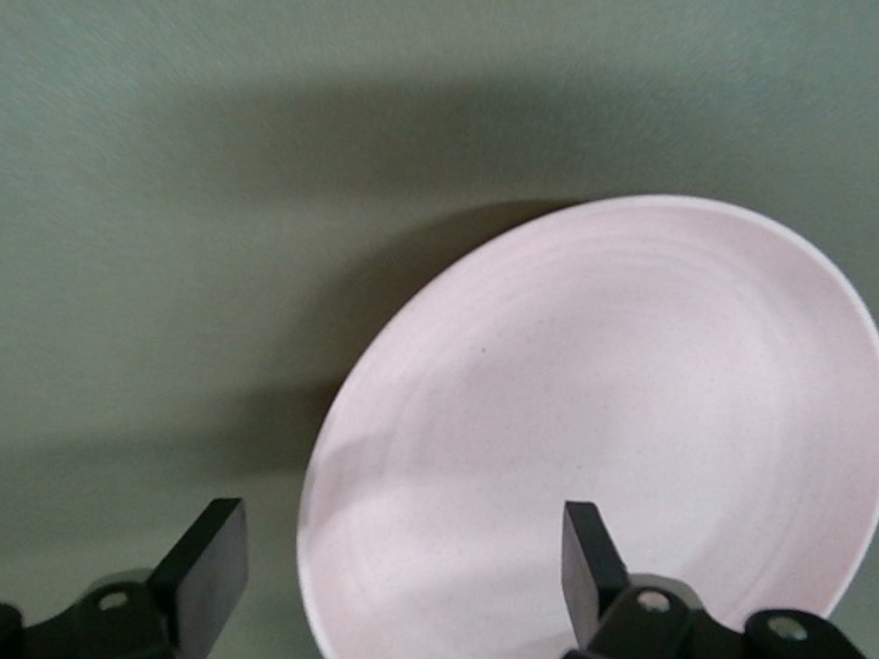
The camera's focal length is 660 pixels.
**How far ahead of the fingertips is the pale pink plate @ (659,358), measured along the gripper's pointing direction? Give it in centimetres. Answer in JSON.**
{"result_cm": 5.3}

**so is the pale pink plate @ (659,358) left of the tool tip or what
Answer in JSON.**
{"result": false}

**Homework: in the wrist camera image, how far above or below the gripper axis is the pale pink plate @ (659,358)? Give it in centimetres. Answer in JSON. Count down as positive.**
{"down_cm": -3.9}

